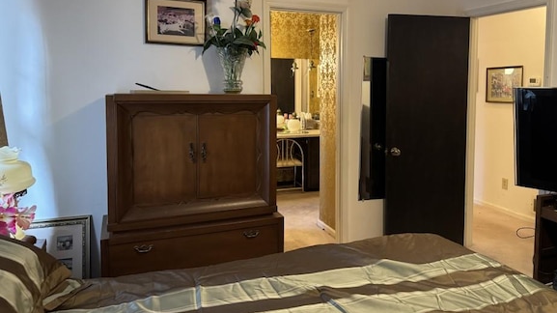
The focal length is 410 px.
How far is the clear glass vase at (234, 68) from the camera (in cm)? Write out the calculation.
Edges: (226, 47), (233, 93)
True size ≈ 31.6 cm
Size in pixels = √((233 − 226)² + (93 − 47)²) = 47 px
Depth = focal length × true size ÷ size in pixels = 410 × 31.6 ÷ 47 = 275.7 cm
